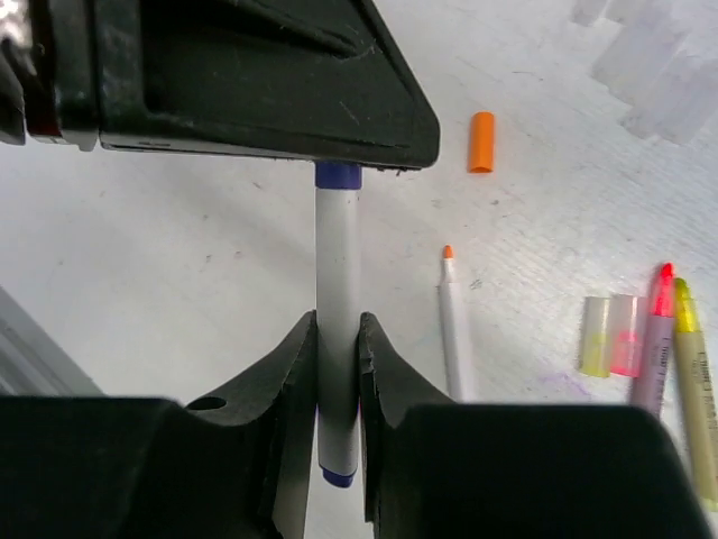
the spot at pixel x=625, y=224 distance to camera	8.6 in
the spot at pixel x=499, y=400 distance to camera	9.1 in
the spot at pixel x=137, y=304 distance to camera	11.4 in
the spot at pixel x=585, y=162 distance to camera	8.9 in
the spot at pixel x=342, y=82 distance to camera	3.7 in
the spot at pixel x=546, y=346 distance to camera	8.9 in
